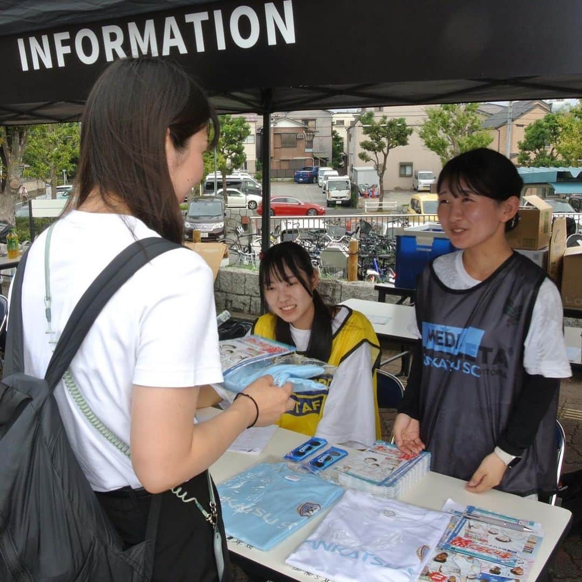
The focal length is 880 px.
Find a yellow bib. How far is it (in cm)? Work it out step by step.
Location: (339, 354)
Endpoints: (292, 429), (361, 313)
Apparent size = sqrt((361 - 292)**2 + (429 - 313)**2) = 135 px
Real size ~ 36.3 cm
Depth = focal length * real size / apparent size = 880 * 36.3 / 135 = 236.6 cm
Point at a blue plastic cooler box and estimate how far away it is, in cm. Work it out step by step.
Location: (416, 257)
Endpoints: (396, 274), (448, 238)
Apparent size = sqrt((448 - 396)**2 + (274 - 238)**2) = 63 px
Real size ~ 26.6 cm
Depth = focal length * real size / apparent size = 880 * 26.6 / 63 = 371.6 cm
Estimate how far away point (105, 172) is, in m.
1.53
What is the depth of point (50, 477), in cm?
149.1
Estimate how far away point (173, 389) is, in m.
1.47
